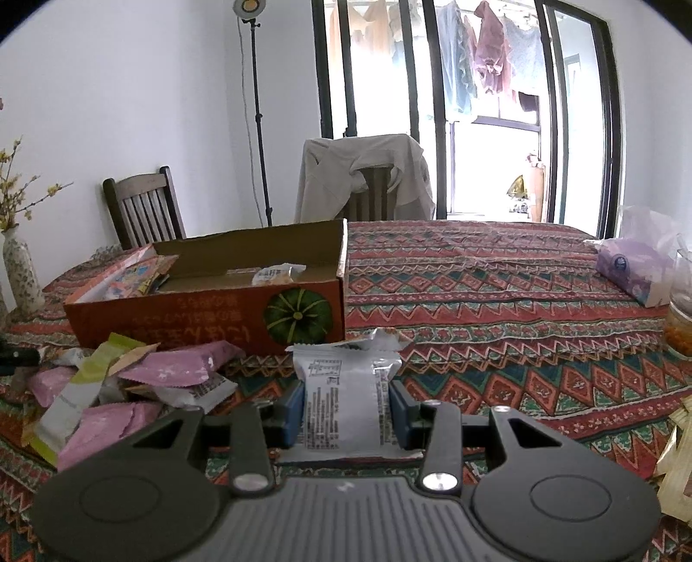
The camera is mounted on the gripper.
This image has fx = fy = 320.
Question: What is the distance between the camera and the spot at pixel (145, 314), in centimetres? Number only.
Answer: 26.3

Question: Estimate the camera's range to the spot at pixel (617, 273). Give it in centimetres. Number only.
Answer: 35.3

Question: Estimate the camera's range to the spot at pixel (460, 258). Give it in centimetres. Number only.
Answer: 47.6

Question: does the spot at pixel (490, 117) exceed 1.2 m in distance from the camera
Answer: Yep

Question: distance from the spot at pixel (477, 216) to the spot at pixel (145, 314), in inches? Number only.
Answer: 146.1

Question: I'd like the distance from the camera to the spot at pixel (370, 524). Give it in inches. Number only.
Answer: 1.8

